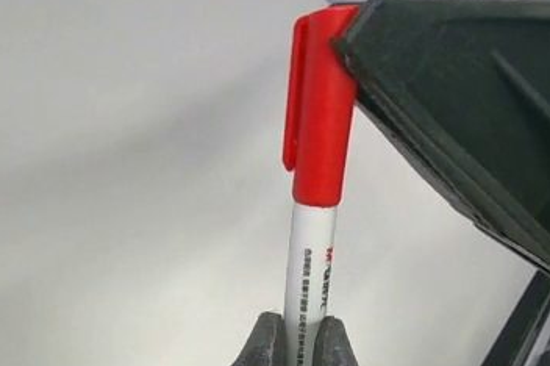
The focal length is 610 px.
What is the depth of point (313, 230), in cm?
13.1
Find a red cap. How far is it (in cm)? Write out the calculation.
Location: (322, 86)
Opposite edges: (311, 204), (329, 7)
Size in the image = √((329 − 311)² + (204 − 7)²) = 198 px
Real size ≈ 3.9 cm
Depth = focal length × real size ÷ size in the image = 610 × 3.9 ÷ 198 = 12.0 cm
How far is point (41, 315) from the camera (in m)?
0.333
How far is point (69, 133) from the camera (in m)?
0.404
